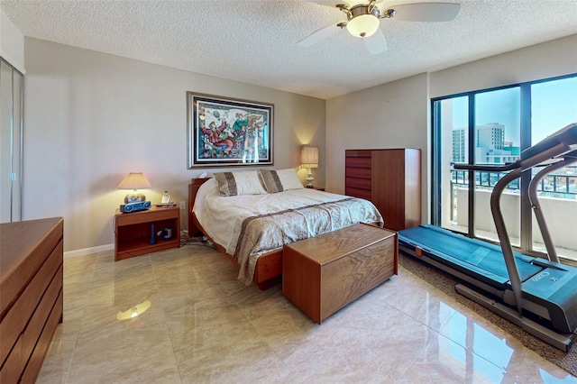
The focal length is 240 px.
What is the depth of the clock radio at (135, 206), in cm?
292.1
